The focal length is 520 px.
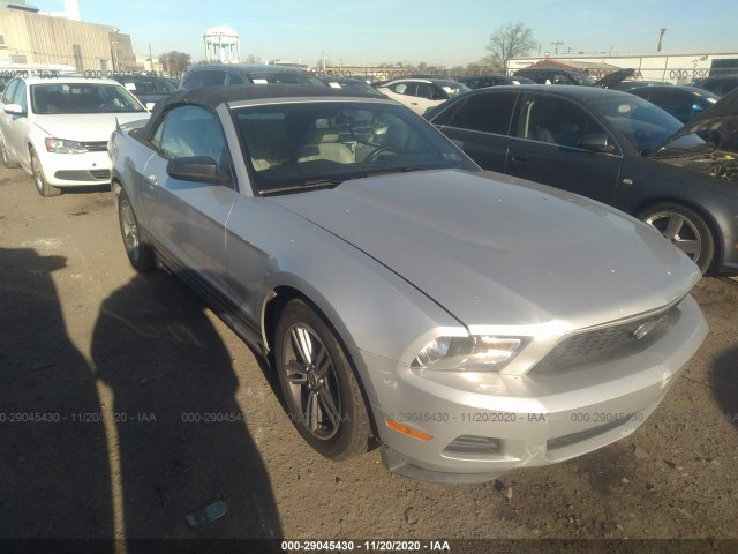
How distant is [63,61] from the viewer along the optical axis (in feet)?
201

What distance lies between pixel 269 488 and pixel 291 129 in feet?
6.58

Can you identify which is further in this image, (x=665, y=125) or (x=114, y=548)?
(x=665, y=125)

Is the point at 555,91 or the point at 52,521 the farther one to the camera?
the point at 555,91

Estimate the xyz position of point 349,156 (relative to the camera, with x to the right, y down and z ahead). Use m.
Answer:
(-0.12, -0.77, 3.35)

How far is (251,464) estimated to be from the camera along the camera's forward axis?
2486 mm

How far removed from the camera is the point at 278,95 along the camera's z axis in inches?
132

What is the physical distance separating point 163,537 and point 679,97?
467 inches

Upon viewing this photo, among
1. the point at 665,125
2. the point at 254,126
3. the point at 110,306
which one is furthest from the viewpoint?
the point at 665,125

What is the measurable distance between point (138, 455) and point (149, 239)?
7.06 feet

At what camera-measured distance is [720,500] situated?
2305 millimetres

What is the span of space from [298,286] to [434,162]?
1.64 m

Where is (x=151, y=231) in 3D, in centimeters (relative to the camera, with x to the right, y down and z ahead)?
(-168, -35, 404)

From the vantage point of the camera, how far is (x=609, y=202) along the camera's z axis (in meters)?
4.77

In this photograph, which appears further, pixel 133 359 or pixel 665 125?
pixel 665 125

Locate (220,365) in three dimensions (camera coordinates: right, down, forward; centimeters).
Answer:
(-93, 55, 329)

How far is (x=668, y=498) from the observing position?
2.32m

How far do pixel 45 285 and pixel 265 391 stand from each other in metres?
2.56

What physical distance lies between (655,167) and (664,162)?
85 millimetres

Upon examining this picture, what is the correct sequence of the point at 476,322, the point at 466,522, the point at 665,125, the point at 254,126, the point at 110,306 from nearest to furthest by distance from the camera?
1. the point at 476,322
2. the point at 466,522
3. the point at 254,126
4. the point at 110,306
5. the point at 665,125

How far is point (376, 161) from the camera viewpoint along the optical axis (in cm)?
334

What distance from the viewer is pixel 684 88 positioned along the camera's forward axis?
10562 millimetres

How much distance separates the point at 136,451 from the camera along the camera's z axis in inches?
100
